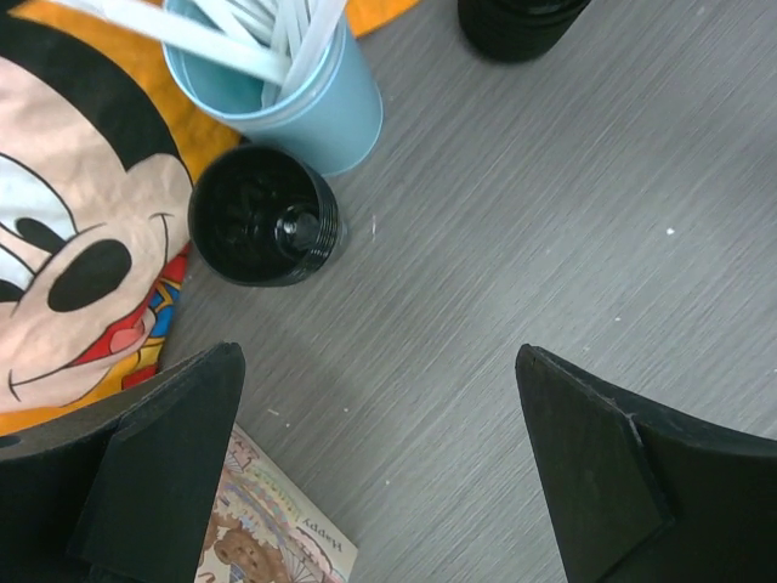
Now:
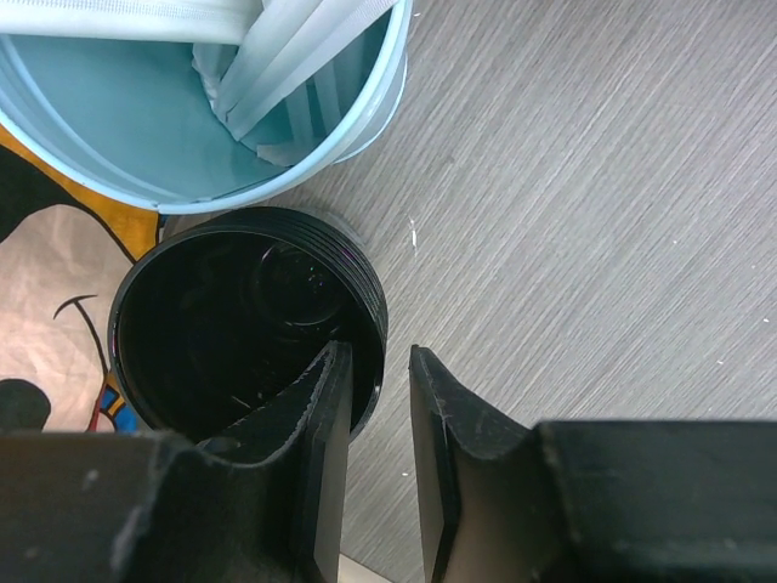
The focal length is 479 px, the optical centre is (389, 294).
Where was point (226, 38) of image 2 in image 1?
[274, 77]
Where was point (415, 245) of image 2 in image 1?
[374, 233]
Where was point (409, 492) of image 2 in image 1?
[347, 427]
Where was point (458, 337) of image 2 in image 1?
[396, 301]
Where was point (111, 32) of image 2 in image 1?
[223, 59]
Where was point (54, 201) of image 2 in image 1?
[170, 151]
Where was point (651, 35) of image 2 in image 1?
[528, 121]
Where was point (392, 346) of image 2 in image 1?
[350, 303]
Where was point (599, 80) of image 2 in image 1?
[496, 143]
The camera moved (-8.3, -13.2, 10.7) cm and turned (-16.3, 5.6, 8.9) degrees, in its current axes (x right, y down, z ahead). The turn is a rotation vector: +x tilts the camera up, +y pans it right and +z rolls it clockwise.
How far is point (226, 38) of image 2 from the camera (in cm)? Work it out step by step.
Match in image 1: (274, 77)
Lens distortion: small
Without the rotation = (274, 77) rotated by (16.3, -5.6, -8.9) degrees = (142, -98)
Parallax in y = -98 − 38 = -136 px
Pixels from centre = -98 − 294 = -392 px
Depth = (focal length × move down − pixels from centre × move ahead) ÷ parallax = (479 × (-13.2) − (-392) × 10.7) ÷ (-136) = (-6322.8 − (-4194.4)) ÷ (-136) = -2128.4 ÷ (-136) = 15.7 cm
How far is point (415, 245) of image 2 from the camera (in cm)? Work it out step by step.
Match in image 1: (374, 233)
Lens distortion: small
Without the rotation = (374, 233) rotated by (16.3, -5.6, -8.9) degrees = (302, 92)
Parallax in y = 92 − 245 = -153 px
Pixels from centre = 92 − 294 = -202 px
Depth = (focal length × move down − pixels from centre × move ahead) ÷ parallax = (479 × (-13.2) − (-202) × 10.7) ÷ (-153) = (-6322.8 − (-2161.4)) ÷ (-153) = -4161.4 ÷ (-153) = 27.2 cm
